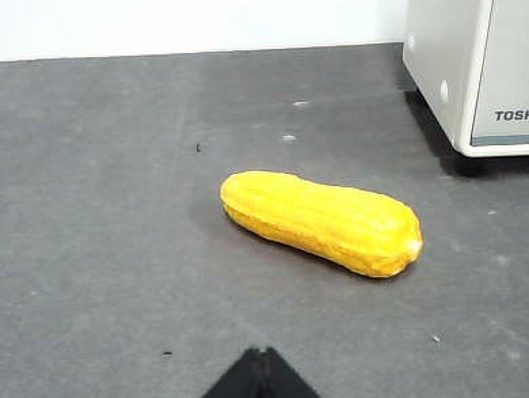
Q1. I want to know how far the yellow-orange ribbed vegetable at <356, 228> is from the camera.
A1. 330 millimetres

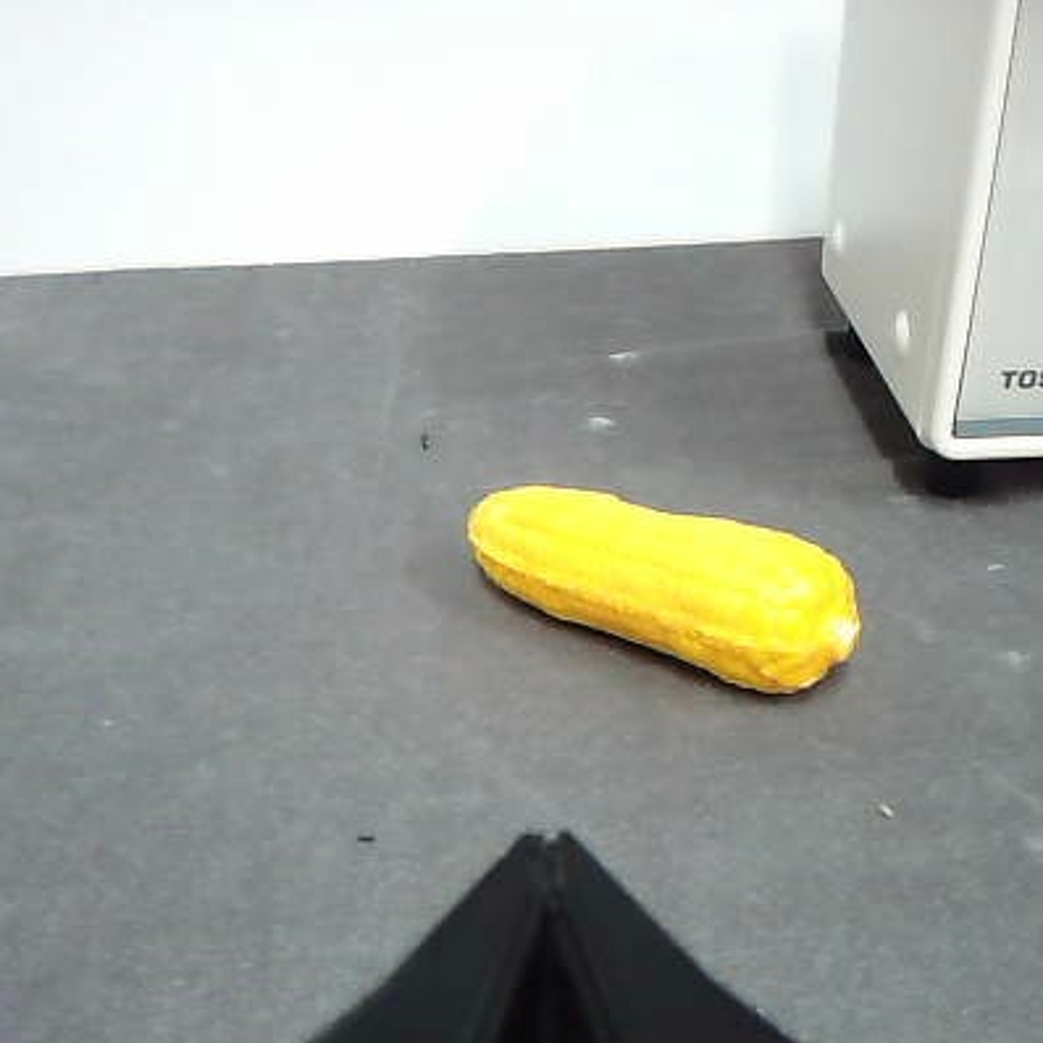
Q2. I want to know how far the yellow-orange ribbed vegetable at <750, 602> is from the camera.
A2. 327 millimetres

